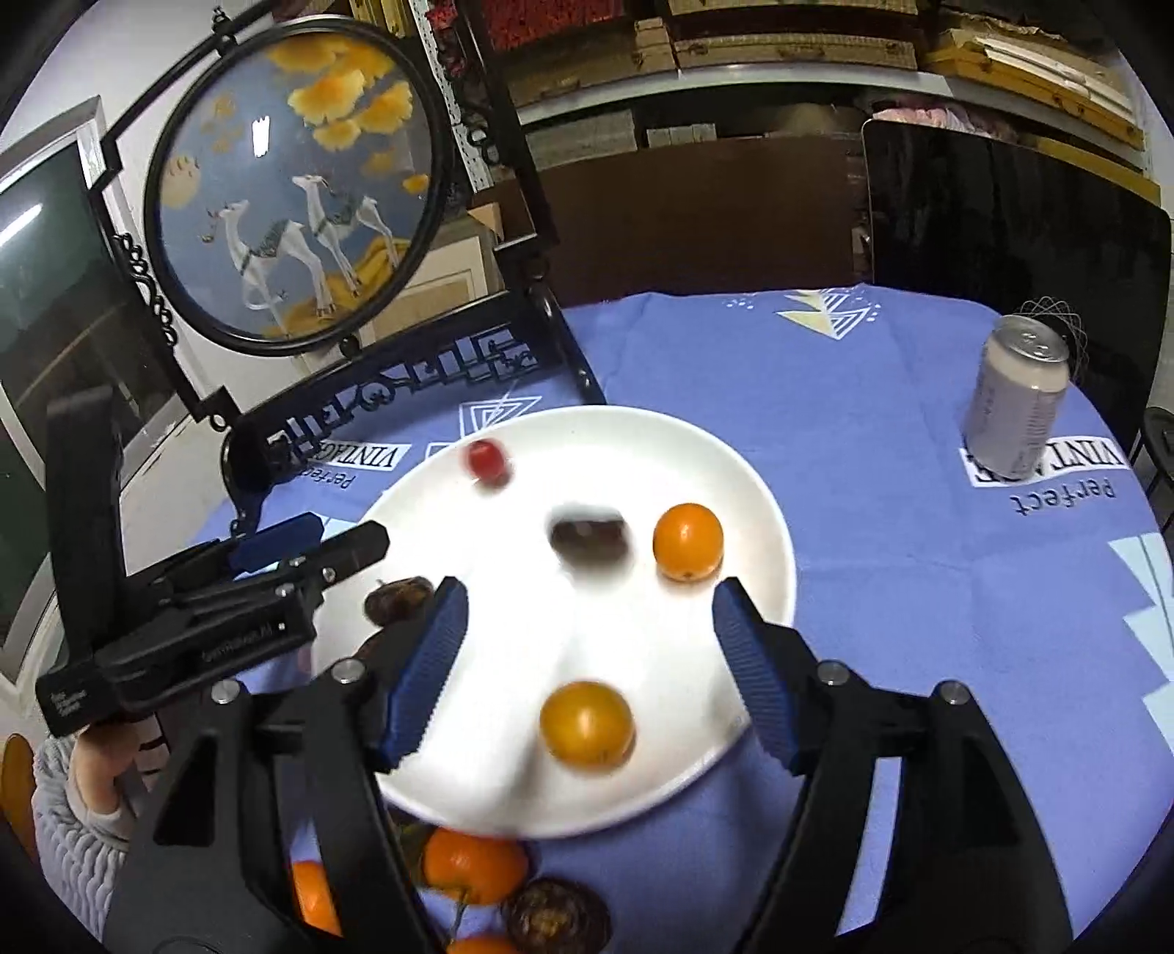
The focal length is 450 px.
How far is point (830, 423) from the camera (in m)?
0.277
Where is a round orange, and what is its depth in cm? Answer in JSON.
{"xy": [688, 541], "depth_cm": 19.9}
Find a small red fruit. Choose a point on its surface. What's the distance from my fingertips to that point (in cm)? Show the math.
Where the fingertips would meet: at (591, 589), depth ≈ 12.9 cm
Small red fruit: at (489, 461), depth ≈ 28.8 cm
Forward = object depth − fingertip depth = 28.8 − 12.9 = 15.9 cm
Right of the fingertips ≈ -6.5 cm
Down from the fingertips ≈ -3.9 cm
Distance = √(forward² + right² + down²) = √(15.9² + (-6.5)² + (-3.9)²) = 17.6 cm
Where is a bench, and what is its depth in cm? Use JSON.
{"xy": [918, 588], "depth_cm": 17.6}
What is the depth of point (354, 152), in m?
0.252
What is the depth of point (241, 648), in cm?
9.9
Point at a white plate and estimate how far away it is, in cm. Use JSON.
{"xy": [514, 778], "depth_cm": 15.8}
